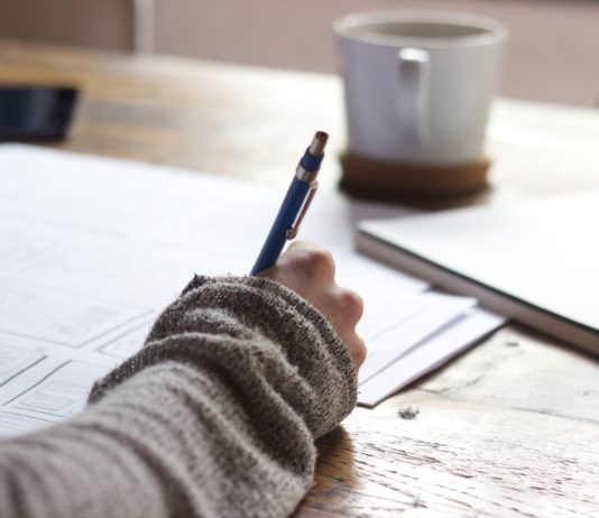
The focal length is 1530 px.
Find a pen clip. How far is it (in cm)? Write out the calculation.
Pixel: (302, 211)
Endpoints: (288, 239), (316, 182)
Apparent span = sqrt((316 - 288)^2 + (239 - 182)^2) = 64 px
Physical span ≈ 2.7 cm
Depth = focal length * physical span / apparent span = 1530 * 2.7 / 64 = 64.5 cm
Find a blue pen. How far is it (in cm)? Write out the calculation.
Pixel: (293, 204)
Endpoints: (256, 274), (325, 133)
Apparent span = sqrt((325 - 256)^2 + (274 - 133)^2) = 157 px
Physical span ≈ 6.6 cm
Depth = focal length * physical span / apparent span = 1530 * 6.6 / 157 = 64.3 cm
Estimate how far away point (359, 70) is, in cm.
90.8
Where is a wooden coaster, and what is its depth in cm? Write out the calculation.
Pixel: (411, 178)
Endpoints: (341, 177), (486, 179)
Apparent span = sqrt((486 - 341)^2 + (179 - 177)^2) = 145 px
Physical span ≈ 8.8 cm
Depth = focal length * physical span / apparent span = 1530 * 8.8 / 145 = 92.9 cm
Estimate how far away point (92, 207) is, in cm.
86.6
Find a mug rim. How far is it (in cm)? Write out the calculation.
Pixel: (421, 17)
Endpoints: (333, 26), (506, 30)
Apparent span = sqrt((506 - 333)^2 + (30 - 26)^2) = 173 px
Physical span ≈ 10.9 cm
Depth = focal length * physical span / apparent span = 1530 * 10.9 / 173 = 96.4 cm
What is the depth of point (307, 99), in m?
1.18
